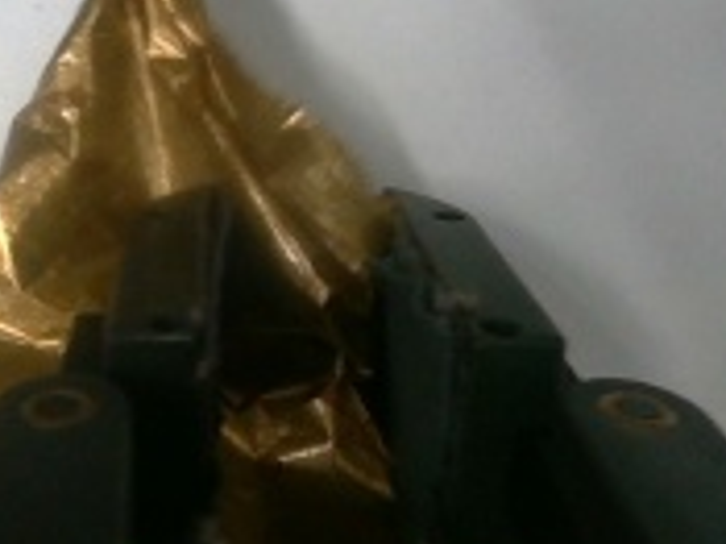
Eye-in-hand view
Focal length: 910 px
depth to pixel (350, 118): 11.3 centimetres
depth to the foil seen at (242, 334): 8.7 centimetres
depth to pixel (184, 105): 8.3 centimetres
depth to pixel (31, 367): 8.2 centimetres
depth to pixel (155, 272): 7.6 centimetres
depth to pixel (441, 409): 7.6 centimetres
proximity winner pixel (479, 421) vs pixel (504, 35): pixel (479, 421)
distance between the foil seen at (242, 334) and pixel (504, 35): 5.2 centimetres
